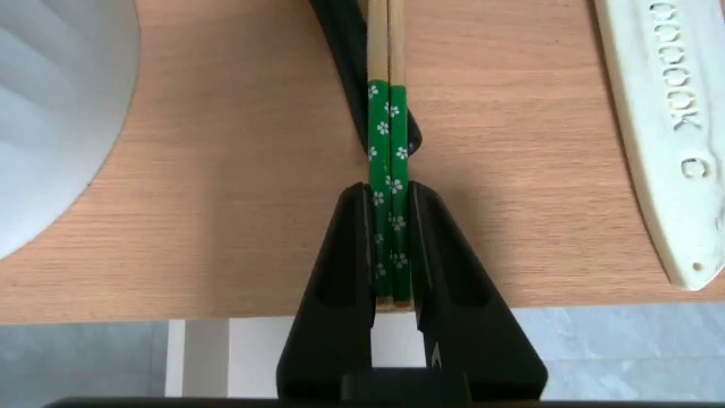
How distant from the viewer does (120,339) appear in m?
0.882

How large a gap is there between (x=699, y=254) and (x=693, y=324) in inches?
37.59

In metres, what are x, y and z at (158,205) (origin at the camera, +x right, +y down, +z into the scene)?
(-0.085, 0.000, 0.154)

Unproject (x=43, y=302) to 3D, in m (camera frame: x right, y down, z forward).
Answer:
(-0.124, 0.038, 0.143)

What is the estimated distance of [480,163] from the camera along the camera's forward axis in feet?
0.513

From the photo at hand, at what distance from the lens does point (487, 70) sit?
0.536 feet

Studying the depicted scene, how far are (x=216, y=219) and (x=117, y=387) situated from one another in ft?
3.195

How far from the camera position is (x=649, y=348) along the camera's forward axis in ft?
2.658

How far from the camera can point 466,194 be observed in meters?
0.153

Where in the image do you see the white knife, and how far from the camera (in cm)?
(664, 125), 14.2 cm

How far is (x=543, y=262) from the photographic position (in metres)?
0.145

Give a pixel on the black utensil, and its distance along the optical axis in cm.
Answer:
(339, 51), 15.0 cm

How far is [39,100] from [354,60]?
105mm

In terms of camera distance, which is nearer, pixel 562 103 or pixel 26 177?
pixel 26 177

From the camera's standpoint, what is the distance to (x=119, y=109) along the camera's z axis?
142mm

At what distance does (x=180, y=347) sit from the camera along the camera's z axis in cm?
38.9

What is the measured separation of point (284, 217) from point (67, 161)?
3.05 inches

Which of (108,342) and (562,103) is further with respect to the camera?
(108,342)

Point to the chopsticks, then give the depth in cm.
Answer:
(385,135), 12.6 cm

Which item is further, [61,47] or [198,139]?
[198,139]
